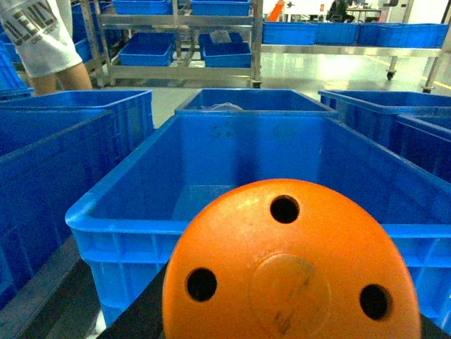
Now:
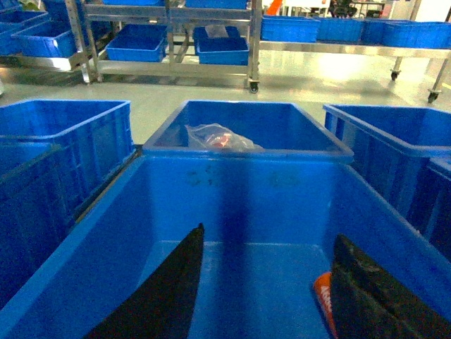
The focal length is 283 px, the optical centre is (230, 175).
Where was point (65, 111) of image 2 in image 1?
[95, 100]
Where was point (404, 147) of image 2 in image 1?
[378, 108]
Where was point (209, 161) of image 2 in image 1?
[227, 117]
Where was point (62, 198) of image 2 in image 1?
[111, 152]
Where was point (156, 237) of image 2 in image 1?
[185, 181]
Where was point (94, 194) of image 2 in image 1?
hidden
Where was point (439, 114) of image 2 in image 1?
[418, 95]
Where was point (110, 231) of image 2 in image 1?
[163, 151]
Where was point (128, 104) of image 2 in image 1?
[150, 93]
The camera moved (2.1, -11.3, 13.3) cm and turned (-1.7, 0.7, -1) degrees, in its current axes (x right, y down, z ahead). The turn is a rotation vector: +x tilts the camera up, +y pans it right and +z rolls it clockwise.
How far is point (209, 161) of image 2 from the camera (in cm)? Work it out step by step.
Match in image 1: (227, 117)
Lens distortion: small
Corrected for the turn = (227, 117) rotated by (1.7, -0.7, 1) degrees = (225, 108)
Parallax in y = 108 − 161 = -53 px
Pixels from centre = 108 − 175 = -67 px
Depth = (focal length × move down − pixels from centre × move ahead) / parallax = (283 × (-11.3) − (-67) × 13.3) / (-53) = (-3197.9 − (-891.1)) / (-53) = -2306.8 / (-53) = 43.5 cm
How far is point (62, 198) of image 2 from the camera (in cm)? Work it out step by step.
Match in image 1: (111, 152)
Lens distortion: small
Corrected for the turn = (111, 152) rotated by (1.7, -0.7, 1) degrees = (107, 141)
Parallax in y = 141 − 198 = -57 px
Pixels from centre = 141 − 175 = -34 px
Depth = (focal length × move down − pixels from centre × move ahead) / parallax = (283 × (-11.3) − (-34) × 13.3) / (-57) = (-3197.9 − (-452.2)) / (-57) = -2745.7 / (-57) = 48.2 cm
